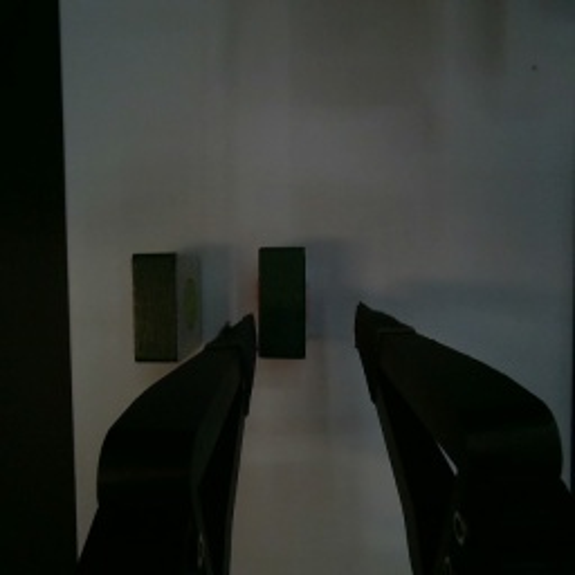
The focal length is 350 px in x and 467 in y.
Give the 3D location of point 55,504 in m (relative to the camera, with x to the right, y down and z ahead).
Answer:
(-0.131, 0.090, 0.194)

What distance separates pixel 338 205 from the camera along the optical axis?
18.3 cm

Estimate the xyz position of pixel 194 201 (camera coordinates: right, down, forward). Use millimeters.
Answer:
(-50, -34, 184)

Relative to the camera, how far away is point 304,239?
0.601 feet

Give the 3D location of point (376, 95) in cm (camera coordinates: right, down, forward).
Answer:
(4.5, -7.5, 18.1)

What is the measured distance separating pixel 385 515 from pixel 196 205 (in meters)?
0.16

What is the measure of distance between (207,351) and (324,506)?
4.70 inches

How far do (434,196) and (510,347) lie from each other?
0.236 feet

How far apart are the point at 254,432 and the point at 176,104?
13.7cm

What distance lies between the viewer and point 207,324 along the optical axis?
0.610 feet

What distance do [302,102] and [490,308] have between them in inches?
5.03

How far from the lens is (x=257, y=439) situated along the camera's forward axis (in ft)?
0.62

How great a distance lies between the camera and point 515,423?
7.2cm

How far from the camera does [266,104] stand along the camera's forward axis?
0.18 m

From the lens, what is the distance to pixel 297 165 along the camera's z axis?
183mm

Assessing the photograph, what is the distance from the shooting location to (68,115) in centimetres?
18.6

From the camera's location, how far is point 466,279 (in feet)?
0.60
